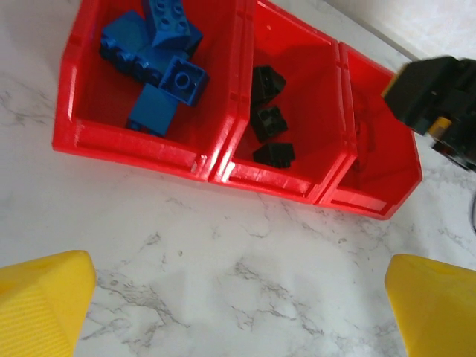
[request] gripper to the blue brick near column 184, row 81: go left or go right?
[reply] Left.
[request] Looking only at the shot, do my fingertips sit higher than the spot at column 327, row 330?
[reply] Yes.
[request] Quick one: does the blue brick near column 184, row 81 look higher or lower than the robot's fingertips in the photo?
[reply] Higher.
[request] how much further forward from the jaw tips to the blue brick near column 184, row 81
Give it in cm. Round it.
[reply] 19cm.
